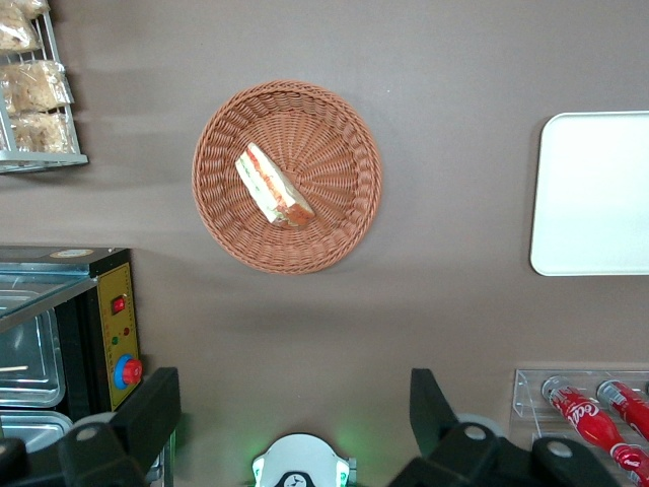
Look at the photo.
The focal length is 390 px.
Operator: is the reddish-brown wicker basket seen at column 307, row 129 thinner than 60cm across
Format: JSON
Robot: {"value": true}
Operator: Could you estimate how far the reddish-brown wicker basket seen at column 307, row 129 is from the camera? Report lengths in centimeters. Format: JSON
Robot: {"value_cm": 62.3}
